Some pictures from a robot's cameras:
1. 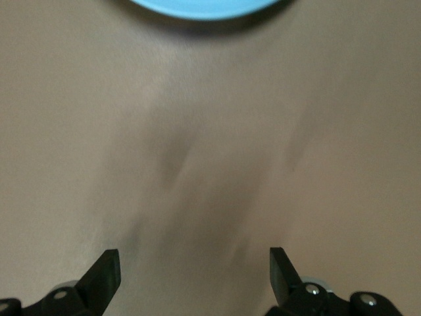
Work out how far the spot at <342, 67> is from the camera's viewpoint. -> Roughly 201 millimeters.
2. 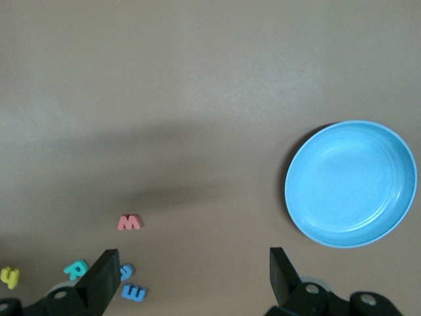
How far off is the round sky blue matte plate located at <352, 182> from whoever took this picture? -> Roughly 402 millimeters.
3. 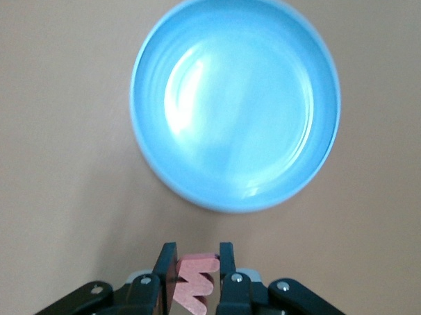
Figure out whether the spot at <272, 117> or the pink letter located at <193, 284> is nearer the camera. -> The pink letter located at <193, 284>.
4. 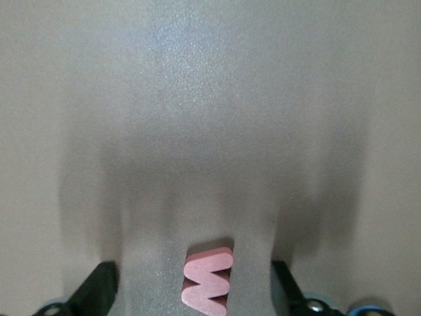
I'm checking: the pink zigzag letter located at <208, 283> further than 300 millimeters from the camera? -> No.
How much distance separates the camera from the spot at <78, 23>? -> Roughly 138 millimeters.
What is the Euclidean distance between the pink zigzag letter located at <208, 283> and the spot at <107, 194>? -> Roughly 69 millimeters.
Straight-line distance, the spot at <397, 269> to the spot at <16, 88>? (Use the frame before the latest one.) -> Roughly 441 millimeters.
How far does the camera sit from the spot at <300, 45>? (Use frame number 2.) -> Roughly 370 millimeters.
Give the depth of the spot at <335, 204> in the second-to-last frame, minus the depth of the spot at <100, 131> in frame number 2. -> -100 millimeters.
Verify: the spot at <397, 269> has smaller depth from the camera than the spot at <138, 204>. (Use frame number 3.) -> No.
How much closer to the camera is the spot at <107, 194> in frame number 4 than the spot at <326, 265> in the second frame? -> 287 millimeters.
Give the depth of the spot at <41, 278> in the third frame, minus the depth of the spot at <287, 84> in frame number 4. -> 99 millimeters.
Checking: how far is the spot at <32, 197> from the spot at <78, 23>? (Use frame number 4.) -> Roughly 91 millimeters.
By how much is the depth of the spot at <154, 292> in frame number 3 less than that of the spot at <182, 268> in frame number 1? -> 111 millimeters.
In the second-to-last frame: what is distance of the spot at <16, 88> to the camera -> Roughly 231 millimeters.
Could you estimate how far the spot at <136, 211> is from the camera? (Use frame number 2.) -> Roughly 415 millimeters.
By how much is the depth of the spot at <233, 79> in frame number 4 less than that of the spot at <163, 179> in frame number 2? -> 267 millimeters.
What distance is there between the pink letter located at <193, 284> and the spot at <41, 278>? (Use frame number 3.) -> Roughly 166 millimeters.
